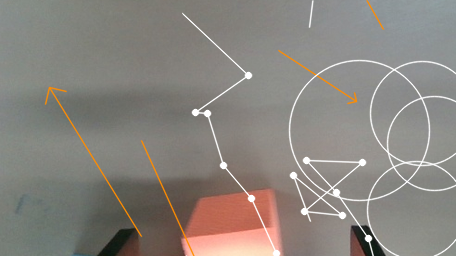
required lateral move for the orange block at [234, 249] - left
